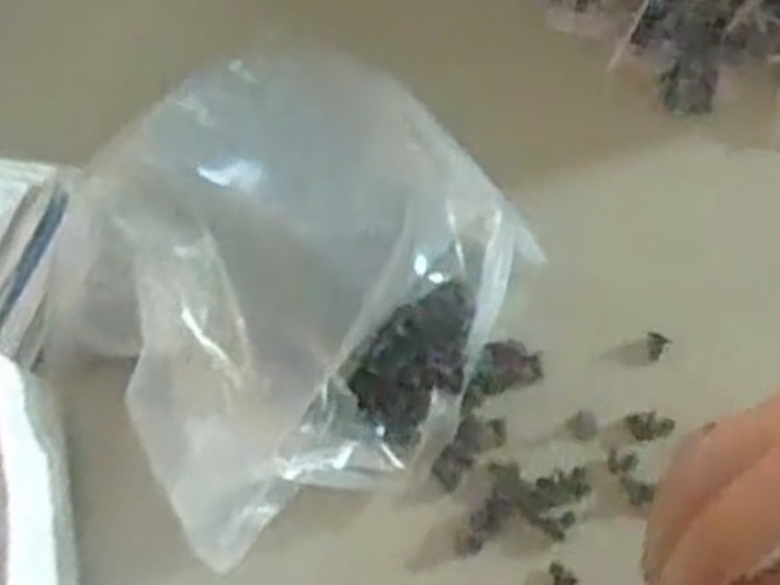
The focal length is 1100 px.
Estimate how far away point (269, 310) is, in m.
0.479
